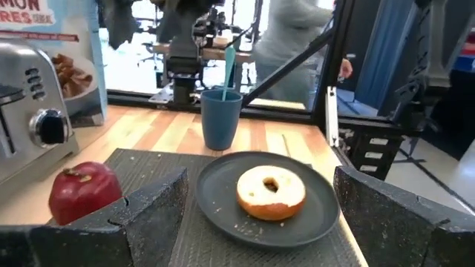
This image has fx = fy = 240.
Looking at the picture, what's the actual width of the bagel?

3.6 inches

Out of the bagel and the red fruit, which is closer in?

the red fruit

